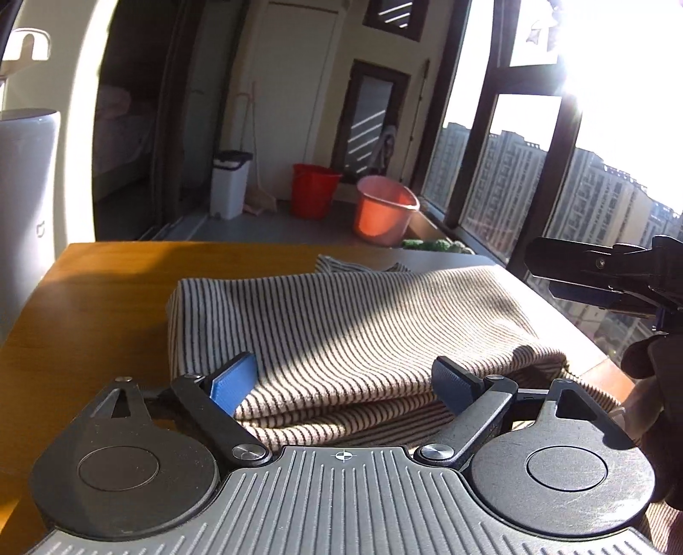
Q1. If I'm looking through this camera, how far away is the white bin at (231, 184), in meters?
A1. about 1.665 m

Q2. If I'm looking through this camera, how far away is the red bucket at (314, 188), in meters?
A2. about 1.978 m

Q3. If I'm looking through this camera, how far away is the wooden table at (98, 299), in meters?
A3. about 0.203 m

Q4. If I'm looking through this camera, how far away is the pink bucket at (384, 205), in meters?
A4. about 1.829 m

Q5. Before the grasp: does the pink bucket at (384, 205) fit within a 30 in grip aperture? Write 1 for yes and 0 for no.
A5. 1

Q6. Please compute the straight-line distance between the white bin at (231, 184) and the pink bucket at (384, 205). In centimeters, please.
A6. about 88.9 cm

